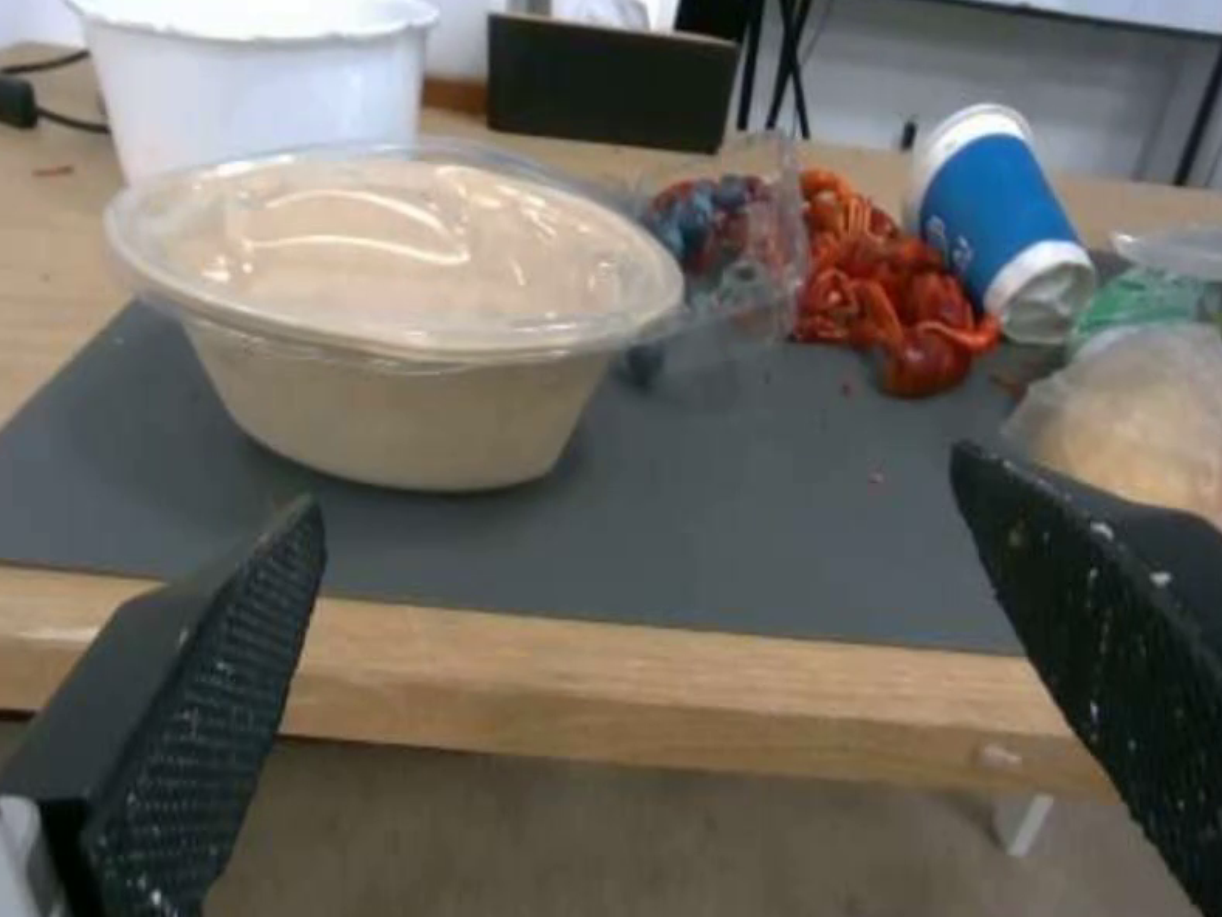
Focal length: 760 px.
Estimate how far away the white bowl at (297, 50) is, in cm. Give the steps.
Actual span ≈ 19.3 cm
Edge pixels: (99, 79), (427, 32)
Span in pixels = √((427 - 99)² + (79 - 32)²) = 331 px
Depth = focal length × actual span / span in pixels = 760 × 19.3 / 331 = 44.3 cm
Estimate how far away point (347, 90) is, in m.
0.451
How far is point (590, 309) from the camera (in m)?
0.298
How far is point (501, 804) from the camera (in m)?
1.102
